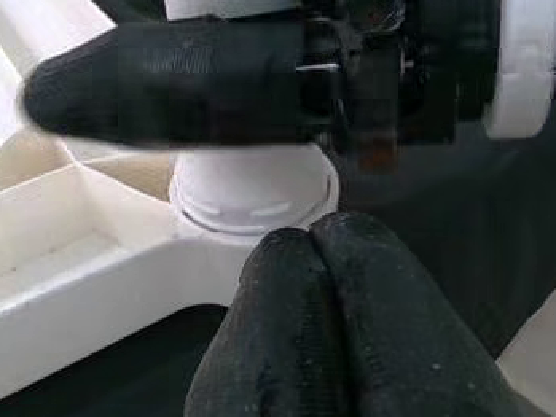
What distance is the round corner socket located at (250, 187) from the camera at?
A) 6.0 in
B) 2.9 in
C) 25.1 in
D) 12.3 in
A

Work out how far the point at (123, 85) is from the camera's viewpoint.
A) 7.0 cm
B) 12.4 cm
B

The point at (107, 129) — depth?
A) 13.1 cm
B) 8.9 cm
A

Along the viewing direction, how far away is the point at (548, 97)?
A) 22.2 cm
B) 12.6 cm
B

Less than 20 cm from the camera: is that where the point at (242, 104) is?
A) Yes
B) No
A

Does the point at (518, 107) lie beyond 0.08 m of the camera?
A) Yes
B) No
A

